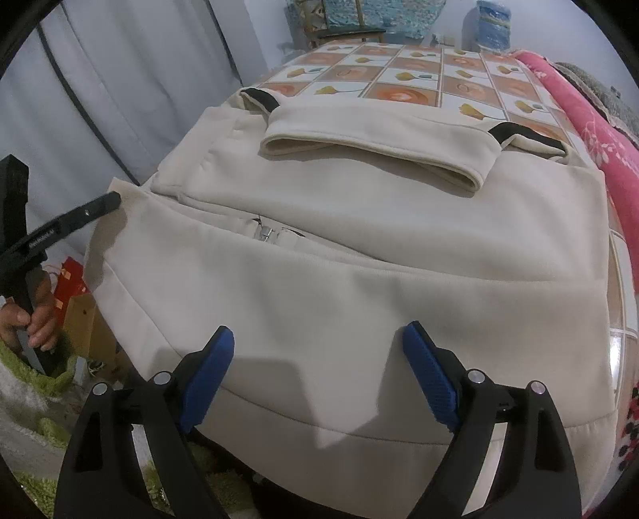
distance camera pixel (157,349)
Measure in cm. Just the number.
13.6
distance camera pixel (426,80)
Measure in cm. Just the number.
27.1
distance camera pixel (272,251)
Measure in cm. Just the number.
13.3
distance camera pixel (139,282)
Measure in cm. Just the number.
17.4
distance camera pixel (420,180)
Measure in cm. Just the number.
15.6
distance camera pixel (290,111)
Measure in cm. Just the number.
19.9
